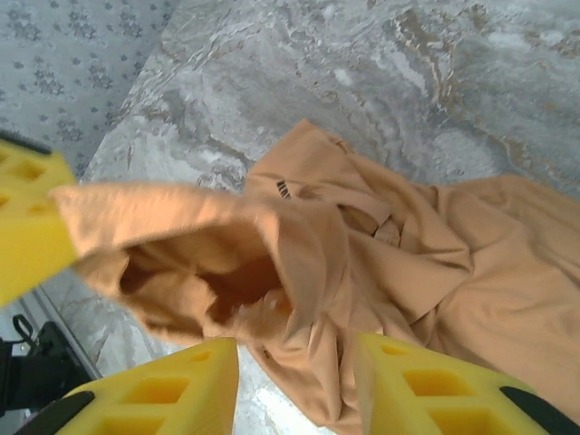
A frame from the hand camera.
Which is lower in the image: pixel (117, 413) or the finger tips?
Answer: Pixel (117, 413).
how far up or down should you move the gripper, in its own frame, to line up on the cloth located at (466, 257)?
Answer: Down 5 centimetres.
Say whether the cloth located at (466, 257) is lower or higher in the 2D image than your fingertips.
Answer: Higher.
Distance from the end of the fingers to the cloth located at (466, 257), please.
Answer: 19 centimetres.
